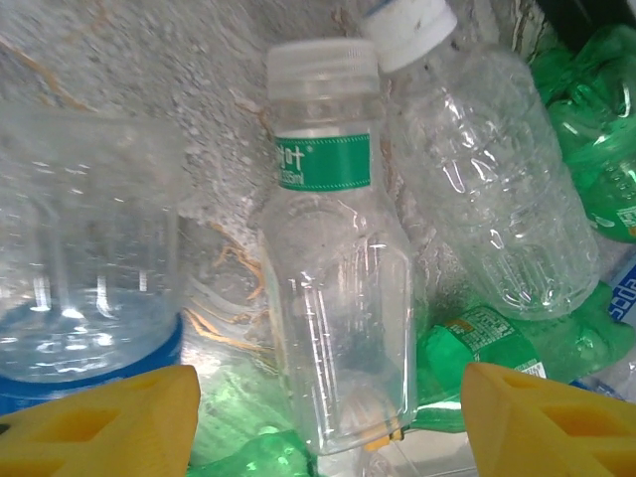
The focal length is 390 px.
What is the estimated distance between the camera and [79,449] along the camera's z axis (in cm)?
5.7

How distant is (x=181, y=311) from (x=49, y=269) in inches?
2.20

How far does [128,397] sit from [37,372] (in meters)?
0.061

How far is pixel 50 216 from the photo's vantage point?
151 millimetres

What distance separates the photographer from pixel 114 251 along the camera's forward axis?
0.164 meters

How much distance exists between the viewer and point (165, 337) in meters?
0.137

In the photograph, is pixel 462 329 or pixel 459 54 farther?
pixel 462 329

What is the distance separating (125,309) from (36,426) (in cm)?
11.6

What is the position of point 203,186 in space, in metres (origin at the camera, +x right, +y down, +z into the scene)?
(-0.051, -0.023, 0.167)

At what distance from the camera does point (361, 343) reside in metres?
0.153

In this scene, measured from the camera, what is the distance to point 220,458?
21.8 cm

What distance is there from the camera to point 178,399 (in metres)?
0.082

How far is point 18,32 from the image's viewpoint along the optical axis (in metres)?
0.131

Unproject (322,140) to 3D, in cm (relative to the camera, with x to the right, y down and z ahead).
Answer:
(0.0, -3.3, 13.1)

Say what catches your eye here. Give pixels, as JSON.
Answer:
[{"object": "white-capped clear bottle", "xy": [487, 179]}, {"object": "green band", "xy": [333, 163]}]

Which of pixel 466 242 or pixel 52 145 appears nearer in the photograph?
pixel 52 145

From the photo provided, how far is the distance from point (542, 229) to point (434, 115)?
69 millimetres
